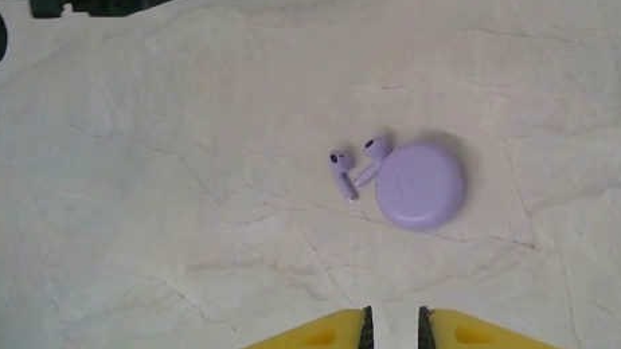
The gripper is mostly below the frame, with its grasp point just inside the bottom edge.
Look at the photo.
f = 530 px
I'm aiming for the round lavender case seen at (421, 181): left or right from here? I'm going with right.
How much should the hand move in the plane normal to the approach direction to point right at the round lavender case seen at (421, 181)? Move 16 millimetres right and 72 millimetres down.
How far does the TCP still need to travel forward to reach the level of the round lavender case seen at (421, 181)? 173 millimetres in the pointing direction.
